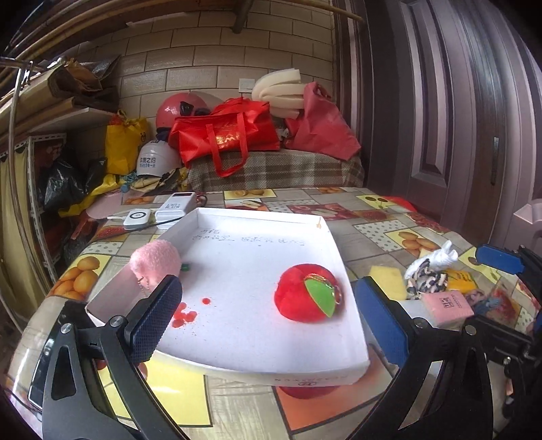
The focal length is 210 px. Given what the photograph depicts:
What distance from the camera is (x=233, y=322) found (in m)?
0.19

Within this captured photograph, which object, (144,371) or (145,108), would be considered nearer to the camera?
(144,371)

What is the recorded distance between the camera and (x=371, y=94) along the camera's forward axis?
74.7 centimetres

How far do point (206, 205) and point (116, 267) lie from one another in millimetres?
310

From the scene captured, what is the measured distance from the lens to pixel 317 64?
3.150 feet

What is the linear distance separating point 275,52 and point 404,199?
3.411 ft

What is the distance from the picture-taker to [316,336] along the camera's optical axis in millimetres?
177

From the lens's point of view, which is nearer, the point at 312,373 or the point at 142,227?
the point at 312,373

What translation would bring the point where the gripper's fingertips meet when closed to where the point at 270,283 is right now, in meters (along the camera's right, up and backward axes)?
(0.003, -0.044, -0.124)

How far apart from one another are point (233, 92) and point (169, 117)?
40.0 cm

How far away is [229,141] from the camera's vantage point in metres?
0.69

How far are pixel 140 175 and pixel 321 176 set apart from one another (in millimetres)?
752

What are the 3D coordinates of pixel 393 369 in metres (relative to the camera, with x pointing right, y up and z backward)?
(0.117, -0.138, -0.131)

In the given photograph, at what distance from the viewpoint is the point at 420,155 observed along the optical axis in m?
0.72

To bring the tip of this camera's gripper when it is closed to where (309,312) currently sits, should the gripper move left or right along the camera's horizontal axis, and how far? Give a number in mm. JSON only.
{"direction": "right", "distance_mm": 38}

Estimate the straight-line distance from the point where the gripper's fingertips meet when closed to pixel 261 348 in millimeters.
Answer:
88

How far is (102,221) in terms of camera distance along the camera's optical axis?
0.62 meters

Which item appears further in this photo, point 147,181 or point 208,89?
point 208,89

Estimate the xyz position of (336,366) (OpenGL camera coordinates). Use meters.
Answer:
(0.059, -0.127, -0.143)

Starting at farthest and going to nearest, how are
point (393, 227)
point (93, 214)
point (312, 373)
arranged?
point (93, 214)
point (393, 227)
point (312, 373)

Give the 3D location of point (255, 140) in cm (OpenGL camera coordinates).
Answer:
(-4.6, 29.4, -72.4)

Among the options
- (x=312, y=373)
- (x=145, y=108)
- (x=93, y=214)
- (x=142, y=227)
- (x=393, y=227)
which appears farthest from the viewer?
(x=145, y=108)

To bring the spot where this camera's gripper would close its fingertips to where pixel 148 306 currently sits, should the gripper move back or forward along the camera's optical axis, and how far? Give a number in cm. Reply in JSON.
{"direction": "back", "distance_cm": 5.8}

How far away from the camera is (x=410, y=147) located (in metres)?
0.77

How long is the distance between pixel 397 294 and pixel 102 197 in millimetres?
1001

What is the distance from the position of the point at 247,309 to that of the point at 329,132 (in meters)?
0.76

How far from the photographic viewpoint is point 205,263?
28.9cm
